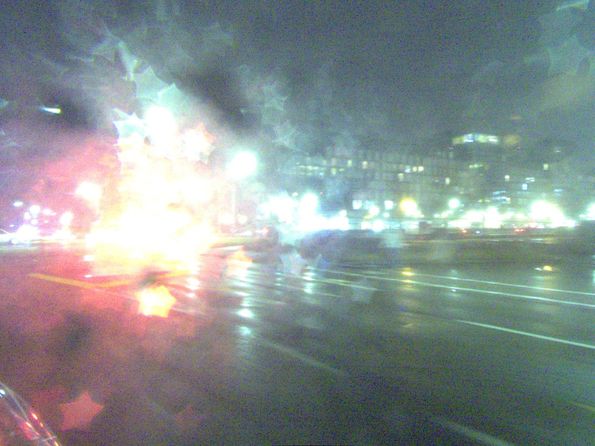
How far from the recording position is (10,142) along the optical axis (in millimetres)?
11811

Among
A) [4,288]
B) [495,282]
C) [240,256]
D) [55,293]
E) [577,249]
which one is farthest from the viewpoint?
[577,249]

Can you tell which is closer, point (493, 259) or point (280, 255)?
point (493, 259)

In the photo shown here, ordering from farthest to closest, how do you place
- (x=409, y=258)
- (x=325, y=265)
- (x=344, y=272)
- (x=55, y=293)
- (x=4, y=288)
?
(x=409, y=258)
(x=325, y=265)
(x=344, y=272)
(x=4, y=288)
(x=55, y=293)

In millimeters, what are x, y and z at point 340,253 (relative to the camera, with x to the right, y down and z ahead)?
(2004, 1351, 17062)

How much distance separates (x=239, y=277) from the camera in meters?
11.6

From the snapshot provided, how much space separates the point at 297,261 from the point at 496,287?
869 centimetres

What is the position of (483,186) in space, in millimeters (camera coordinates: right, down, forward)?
(33115, -6314, 64504)

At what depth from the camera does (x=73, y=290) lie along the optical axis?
31.3 feet

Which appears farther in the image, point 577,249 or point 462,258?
point 577,249

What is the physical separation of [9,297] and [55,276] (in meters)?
3.95

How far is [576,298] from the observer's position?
7.89m

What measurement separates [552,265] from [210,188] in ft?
77.3

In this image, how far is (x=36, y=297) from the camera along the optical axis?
8.26 metres

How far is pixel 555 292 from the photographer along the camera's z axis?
8.49 m

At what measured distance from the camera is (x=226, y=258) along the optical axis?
18714 millimetres

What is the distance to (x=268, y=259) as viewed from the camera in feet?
56.8

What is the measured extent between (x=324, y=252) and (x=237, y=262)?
4152mm

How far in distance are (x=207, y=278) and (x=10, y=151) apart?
285 inches

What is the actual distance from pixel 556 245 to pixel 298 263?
1892cm

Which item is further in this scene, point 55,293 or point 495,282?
point 495,282

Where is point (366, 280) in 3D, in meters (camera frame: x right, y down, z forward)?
(2.04, 1.64, 10.80)

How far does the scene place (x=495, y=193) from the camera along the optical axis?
65.7m
